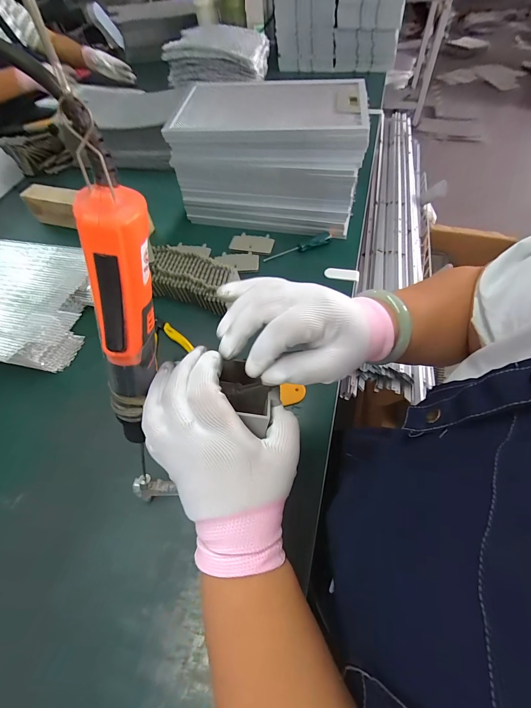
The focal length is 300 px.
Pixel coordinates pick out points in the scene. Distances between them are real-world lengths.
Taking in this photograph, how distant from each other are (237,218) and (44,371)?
444 mm

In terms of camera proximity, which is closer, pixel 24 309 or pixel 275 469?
pixel 275 469

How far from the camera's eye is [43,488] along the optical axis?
39.5cm

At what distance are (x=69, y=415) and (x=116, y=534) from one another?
0.574 feet

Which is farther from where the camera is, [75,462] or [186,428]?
[75,462]

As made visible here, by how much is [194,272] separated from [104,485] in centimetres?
34.2

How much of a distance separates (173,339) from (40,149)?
0.75 metres

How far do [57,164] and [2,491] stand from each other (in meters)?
0.83

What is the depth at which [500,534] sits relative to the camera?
0.492ft

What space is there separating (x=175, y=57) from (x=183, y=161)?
33.74 inches

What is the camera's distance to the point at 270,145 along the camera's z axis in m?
0.50

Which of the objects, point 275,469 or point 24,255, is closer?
point 275,469

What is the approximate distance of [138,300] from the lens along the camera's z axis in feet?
0.63

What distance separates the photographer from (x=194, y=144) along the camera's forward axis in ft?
1.72

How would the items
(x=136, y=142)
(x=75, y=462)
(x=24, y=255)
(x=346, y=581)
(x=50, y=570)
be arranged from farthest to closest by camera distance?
1. (x=136, y=142)
2. (x=24, y=255)
3. (x=75, y=462)
4. (x=50, y=570)
5. (x=346, y=581)

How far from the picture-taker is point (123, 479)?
1.295ft

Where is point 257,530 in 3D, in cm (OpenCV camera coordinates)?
(-0.5, 11.7, 20.2)

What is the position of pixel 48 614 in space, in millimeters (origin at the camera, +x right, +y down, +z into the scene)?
(-226, 272, 326)

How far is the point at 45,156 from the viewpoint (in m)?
0.82

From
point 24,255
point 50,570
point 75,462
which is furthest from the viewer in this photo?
point 24,255

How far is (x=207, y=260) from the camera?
0.53 m

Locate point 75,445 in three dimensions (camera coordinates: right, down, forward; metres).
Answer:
(-0.253, 0.122, 0.416)

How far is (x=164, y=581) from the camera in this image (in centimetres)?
33.1
